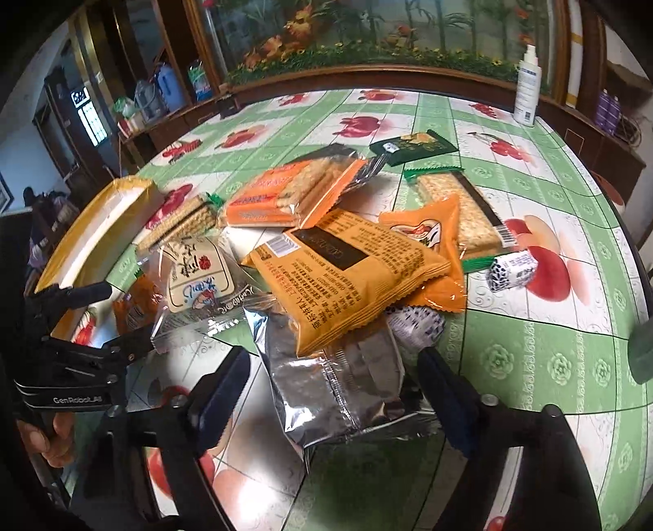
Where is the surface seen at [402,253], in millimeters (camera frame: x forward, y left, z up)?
(111, -31, 13)

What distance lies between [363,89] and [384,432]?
0.581 m

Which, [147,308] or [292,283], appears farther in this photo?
[147,308]

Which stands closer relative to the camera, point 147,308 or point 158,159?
point 147,308

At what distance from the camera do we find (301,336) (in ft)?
0.298

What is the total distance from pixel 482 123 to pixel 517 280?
0.321m

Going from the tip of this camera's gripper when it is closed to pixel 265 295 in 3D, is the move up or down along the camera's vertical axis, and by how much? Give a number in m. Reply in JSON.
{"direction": "up", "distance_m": 0.029}

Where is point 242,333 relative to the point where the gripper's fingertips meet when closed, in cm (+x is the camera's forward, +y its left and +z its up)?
(1.8, 5.8, 0.4)

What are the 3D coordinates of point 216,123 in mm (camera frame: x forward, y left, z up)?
(477, 287, 387)

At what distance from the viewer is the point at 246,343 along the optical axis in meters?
0.143

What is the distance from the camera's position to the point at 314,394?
0.097 meters

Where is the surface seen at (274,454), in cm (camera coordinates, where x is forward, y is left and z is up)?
(10.4, 3.0, -8.8)

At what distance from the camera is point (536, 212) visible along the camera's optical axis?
170mm

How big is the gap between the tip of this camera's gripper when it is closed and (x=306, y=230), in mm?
71

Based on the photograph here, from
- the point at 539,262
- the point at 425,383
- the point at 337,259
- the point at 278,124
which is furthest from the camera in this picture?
the point at 278,124

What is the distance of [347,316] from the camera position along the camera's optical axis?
0.320 ft

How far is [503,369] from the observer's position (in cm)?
10.9

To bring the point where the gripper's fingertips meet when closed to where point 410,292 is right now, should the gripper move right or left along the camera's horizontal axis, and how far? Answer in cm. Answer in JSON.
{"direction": "right", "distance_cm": 3.4}

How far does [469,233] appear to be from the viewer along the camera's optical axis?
143mm

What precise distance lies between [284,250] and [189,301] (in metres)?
0.062

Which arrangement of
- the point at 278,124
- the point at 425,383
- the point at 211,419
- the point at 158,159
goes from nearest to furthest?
the point at 211,419 → the point at 425,383 → the point at 278,124 → the point at 158,159

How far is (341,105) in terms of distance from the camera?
1.241 ft

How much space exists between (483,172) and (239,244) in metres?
0.246

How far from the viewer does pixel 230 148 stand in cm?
33.1

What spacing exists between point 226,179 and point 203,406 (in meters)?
0.274

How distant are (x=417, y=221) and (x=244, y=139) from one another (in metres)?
0.330
